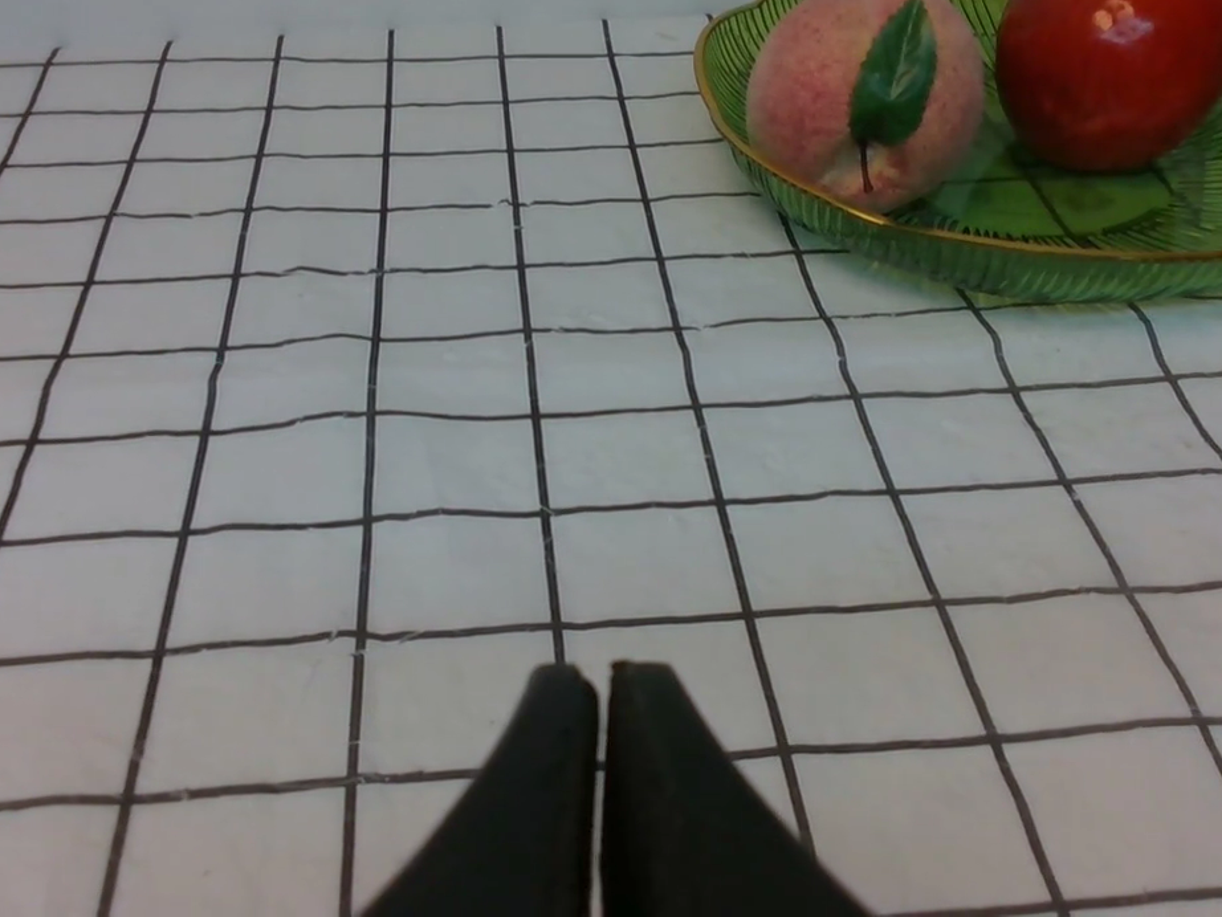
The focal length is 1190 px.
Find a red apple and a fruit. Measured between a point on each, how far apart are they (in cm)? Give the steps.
Red apple: pixel (1123, 31), depth ≈ 39.0 cm
Fruit: pixel (870, 64), depth ≈ 37.4 cm
Difference across the image ≈ 8.7 cm
Depth difference = 39.0 - 37.4 = 1.6 cm
Total distance = √(difference across the image² + depth difference²) = √(8.7² + 1.6²) = 8.8 cm
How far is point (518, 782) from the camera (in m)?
0.090
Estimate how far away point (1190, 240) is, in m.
0.409
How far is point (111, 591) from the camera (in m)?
0.293
